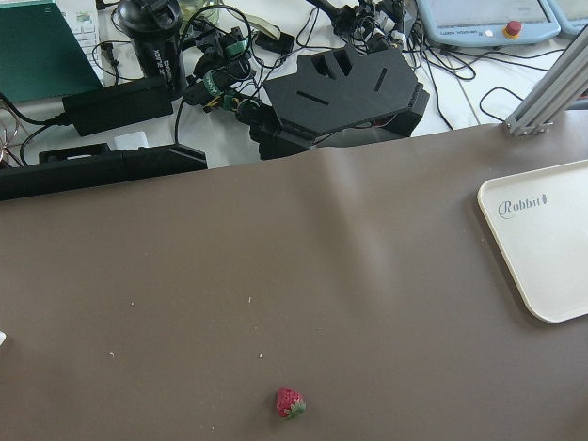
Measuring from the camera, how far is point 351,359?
54.7 centimetres

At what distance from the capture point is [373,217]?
0.631 m

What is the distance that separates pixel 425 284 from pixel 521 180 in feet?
0.793

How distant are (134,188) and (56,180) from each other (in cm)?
9.7

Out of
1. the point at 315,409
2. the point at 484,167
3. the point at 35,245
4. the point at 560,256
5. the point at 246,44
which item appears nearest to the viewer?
the point at 315,409

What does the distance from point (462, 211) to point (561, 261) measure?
0.511ft

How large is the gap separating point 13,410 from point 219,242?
30.4 centimetres

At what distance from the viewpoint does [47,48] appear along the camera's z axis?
65.2cm

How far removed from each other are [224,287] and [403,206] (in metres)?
0.283

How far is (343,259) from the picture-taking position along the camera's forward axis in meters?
0.601

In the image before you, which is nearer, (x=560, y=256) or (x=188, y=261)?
(x=188, y=261)

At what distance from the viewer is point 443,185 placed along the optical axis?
0.663 m

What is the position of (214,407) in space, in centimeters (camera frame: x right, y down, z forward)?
(-9.4, 22.0, 51.1)

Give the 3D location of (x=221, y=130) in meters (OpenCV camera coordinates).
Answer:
(-0.130, -0.162, 0.787)

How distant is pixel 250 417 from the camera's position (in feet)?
1.672

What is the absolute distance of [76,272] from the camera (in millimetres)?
561

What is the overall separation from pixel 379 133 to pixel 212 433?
57.8 cm

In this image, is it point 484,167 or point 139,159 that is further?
point 484,167

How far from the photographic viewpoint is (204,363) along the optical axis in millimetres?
530

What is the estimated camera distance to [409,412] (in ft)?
1.733

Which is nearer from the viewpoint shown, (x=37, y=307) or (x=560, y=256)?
(x=37, y=307)

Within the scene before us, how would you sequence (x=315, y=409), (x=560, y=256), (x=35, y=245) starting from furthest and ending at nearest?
1. (x=560, y=256)
2. (x=35, y=245)
3. (x=315, y=409)

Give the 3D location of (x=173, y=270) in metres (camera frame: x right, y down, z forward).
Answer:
(-0.158, 0.065, 0.573)
